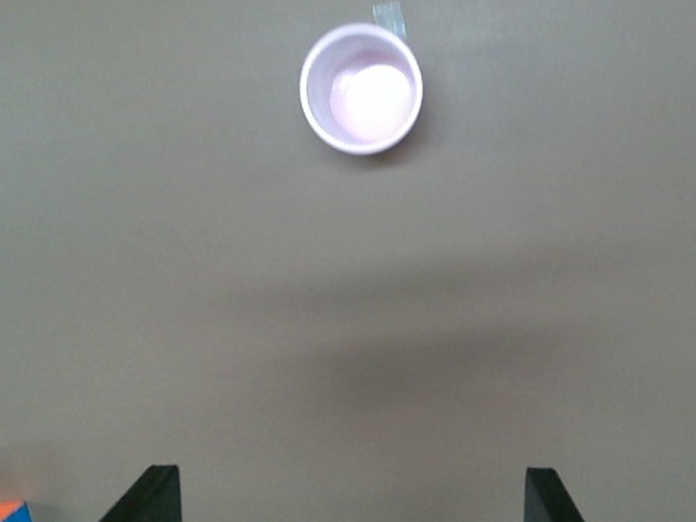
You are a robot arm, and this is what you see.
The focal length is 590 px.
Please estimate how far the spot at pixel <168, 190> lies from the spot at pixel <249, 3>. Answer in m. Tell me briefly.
Roughly 0.184 m.

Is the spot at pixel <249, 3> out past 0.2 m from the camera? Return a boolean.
True

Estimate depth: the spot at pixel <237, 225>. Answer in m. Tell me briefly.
Around 0.558 m.

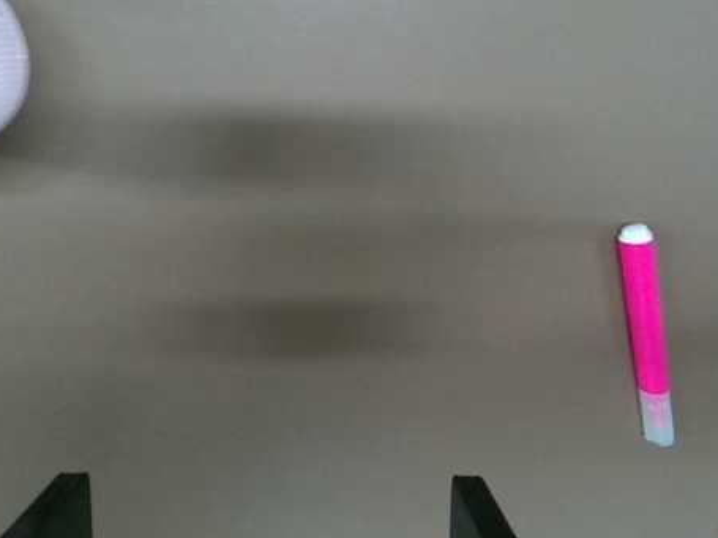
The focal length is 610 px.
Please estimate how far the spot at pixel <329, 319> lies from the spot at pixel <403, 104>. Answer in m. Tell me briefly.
Roughly 0.113 m.

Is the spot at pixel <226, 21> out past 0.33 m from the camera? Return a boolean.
False

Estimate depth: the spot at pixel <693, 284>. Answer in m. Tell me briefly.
Around 0.332 m.

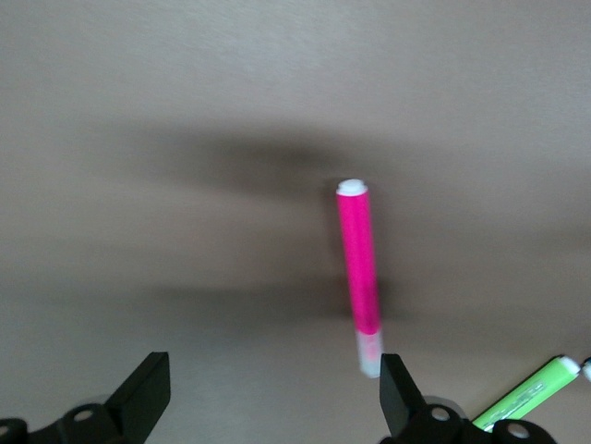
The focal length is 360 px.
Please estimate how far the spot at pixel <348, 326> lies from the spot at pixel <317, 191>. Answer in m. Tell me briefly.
Roughly 0.094 m.

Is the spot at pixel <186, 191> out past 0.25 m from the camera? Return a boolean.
False

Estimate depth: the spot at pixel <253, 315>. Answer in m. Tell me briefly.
Around 0.226 m.

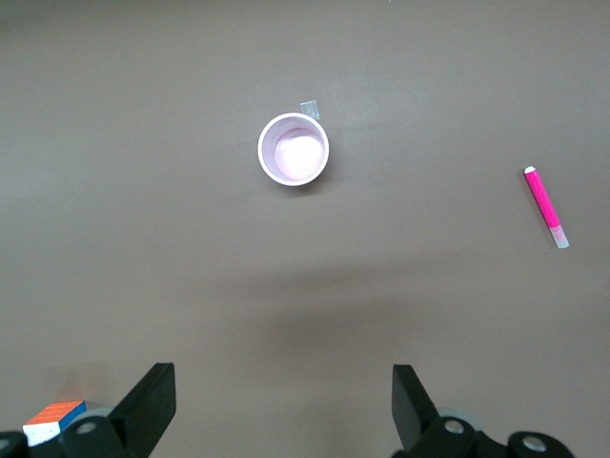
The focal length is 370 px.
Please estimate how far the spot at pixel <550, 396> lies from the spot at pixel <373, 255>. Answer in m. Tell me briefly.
Roughly 0.365 m.

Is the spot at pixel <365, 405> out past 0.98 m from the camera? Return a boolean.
False

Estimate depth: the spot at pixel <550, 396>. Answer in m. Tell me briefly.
Around 0.583 m.

